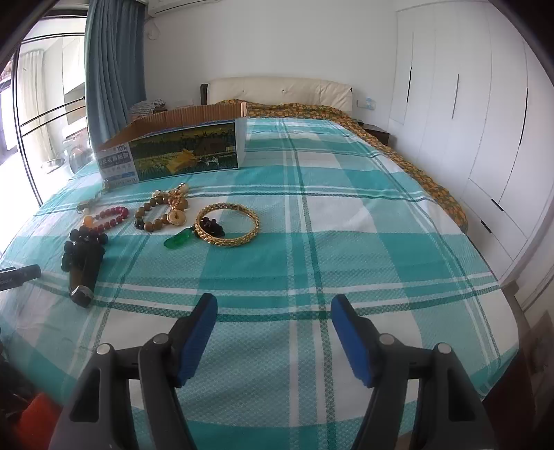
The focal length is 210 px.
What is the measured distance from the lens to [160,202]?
25.9cm

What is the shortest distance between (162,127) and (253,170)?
305 millimetres

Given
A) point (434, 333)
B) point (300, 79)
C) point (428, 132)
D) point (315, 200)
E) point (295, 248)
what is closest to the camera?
point (434, 333)

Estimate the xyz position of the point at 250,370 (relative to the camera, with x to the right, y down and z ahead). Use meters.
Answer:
(-0.014, 0.082, 0.115)

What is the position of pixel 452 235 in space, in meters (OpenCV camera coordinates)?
(0.243, -0.006, 0.212)

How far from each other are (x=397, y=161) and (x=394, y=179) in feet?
3.807

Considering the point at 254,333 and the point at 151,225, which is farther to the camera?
the point at 151,225

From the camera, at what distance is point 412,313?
0.457ft

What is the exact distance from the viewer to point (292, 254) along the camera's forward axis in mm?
191

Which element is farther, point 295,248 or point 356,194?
point 356,194

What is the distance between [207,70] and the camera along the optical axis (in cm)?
181.1

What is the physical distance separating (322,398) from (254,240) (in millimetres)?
150

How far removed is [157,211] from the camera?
24.7 centimetres

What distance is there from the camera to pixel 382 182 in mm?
312

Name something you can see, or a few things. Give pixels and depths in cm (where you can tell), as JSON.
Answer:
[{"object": "air conditioner", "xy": [173, 4]}, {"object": "teal-and-white checked bedspread", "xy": [346, 215], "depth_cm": 24.0}, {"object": "blue curtain", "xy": [114, 62]}, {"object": "orange patterned quilt", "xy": [312, 110], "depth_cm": 193.3}, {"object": "cream padded headboard", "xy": [280, 90], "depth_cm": 190.5}]

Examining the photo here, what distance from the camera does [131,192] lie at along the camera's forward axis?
29.2 centimetres

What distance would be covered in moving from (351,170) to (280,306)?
0.289 meters

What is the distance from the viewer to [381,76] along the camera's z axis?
72.79 inches
